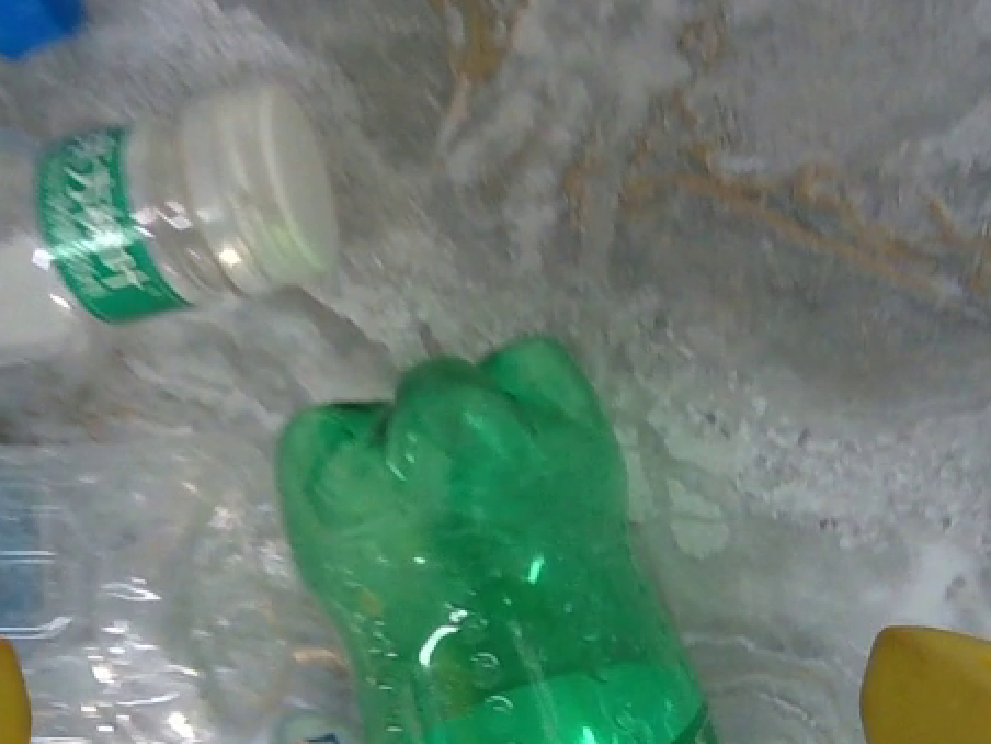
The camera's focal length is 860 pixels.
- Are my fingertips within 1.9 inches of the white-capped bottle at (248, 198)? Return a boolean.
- false
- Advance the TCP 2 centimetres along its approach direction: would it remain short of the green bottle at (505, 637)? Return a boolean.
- true
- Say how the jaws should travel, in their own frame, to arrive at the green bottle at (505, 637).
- 0.4 inches to the right, 1.0 inches down, 1.2 inches forward
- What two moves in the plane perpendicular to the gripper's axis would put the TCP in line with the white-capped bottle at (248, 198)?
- 1.4 inches to the left, 1.2 inches up
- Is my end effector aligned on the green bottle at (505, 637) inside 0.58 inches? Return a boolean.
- false
